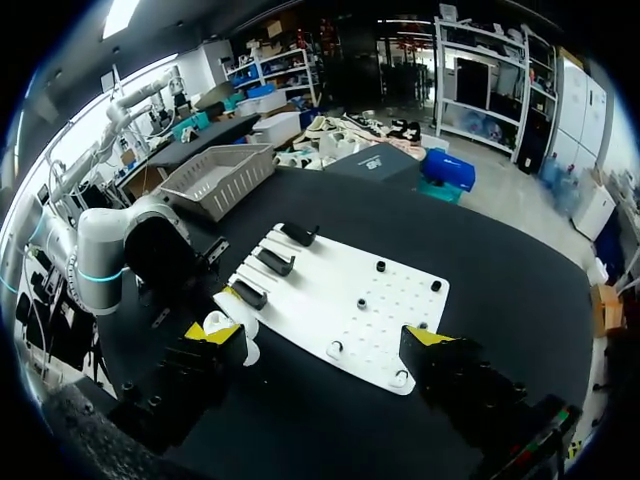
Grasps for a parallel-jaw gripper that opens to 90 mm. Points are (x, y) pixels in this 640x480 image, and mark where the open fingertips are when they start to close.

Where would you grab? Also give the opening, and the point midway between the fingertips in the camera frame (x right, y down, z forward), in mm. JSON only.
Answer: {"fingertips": [[269, 278], [286, 255]], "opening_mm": 44, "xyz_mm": [-67, 23, 303]}

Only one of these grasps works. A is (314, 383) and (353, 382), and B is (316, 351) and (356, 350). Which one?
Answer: B

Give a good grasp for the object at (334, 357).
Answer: [[321, 350], [351, 351]]

